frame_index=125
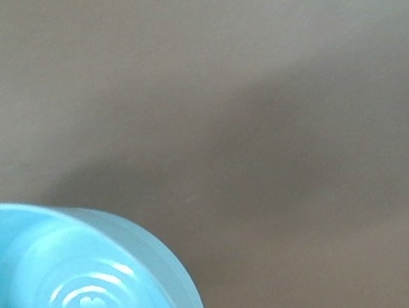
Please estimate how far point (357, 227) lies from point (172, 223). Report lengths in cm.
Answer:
13.1
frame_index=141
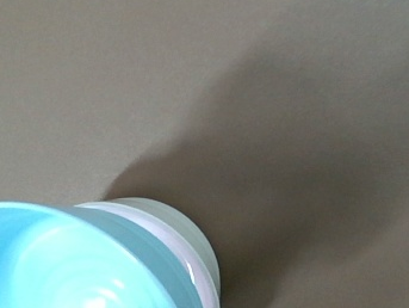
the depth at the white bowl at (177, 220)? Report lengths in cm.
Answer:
24.4
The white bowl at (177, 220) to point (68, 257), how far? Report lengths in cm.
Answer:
7.3
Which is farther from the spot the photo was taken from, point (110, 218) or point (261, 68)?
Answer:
point (261, 68)
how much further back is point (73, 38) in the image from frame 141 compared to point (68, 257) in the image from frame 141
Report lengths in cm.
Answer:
8.4
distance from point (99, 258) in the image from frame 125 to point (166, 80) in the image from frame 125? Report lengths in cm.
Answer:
15.7
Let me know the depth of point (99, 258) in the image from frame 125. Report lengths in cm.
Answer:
18.1
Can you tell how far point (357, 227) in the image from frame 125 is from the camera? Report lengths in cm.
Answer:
31.5
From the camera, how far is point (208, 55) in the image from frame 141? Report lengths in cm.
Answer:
24.8
